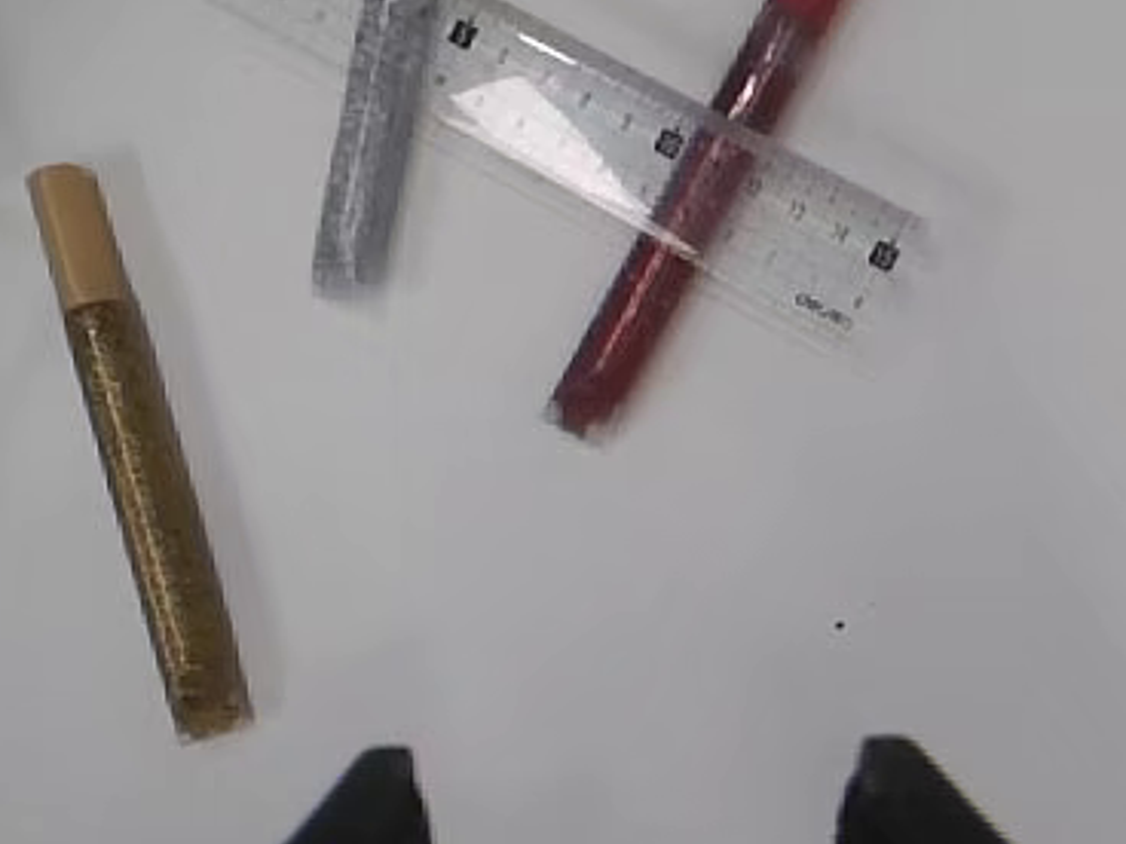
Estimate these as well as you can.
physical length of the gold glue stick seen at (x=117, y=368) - 12.9 centimetres.
